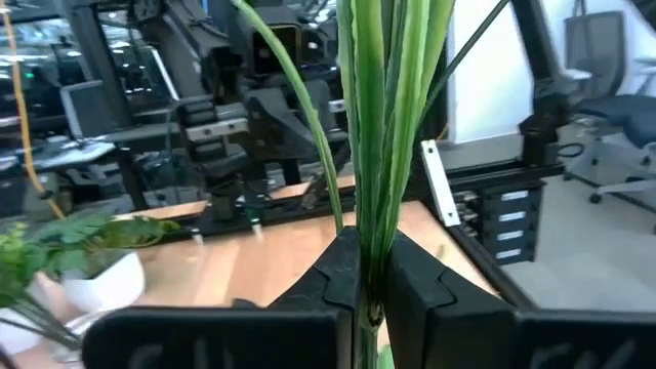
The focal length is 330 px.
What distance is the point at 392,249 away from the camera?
9.1 cm

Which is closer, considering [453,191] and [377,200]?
[377,200]

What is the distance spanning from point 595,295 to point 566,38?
2.23 m

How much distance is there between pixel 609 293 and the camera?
1.45 meters

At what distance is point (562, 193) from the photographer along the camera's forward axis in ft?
7.61

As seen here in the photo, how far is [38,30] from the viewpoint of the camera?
278.6 cm

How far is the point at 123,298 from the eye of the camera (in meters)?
0.45

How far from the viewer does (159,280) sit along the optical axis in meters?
0.50

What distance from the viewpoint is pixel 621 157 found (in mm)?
2343

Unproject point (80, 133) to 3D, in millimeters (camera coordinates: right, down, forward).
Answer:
(-1829, -395, 2397)

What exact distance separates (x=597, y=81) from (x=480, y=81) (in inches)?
34.76

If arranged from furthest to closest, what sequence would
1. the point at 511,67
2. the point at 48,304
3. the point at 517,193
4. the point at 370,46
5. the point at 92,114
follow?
the point at 511,67 > the point at 92,114 > the point at 517,193 > the point at 48,304 > the point at 370,46

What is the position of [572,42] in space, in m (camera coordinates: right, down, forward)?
(1.953, -1.175, 2.651)

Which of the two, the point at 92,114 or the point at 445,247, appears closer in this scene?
the point at 445,247

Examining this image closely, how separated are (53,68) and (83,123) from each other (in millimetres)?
966

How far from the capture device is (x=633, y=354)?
0.114ft

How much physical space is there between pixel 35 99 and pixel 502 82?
4.18 metres

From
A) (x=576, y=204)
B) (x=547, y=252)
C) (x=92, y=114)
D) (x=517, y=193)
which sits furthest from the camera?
(x=92, y=114)

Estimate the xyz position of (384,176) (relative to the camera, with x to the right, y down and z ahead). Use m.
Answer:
(0.015, -0.003, 0.095)

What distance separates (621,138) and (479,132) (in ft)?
3.80

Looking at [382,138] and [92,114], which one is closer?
[382,138]

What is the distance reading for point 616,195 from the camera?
2.18 meters

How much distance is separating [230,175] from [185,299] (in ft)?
0.69
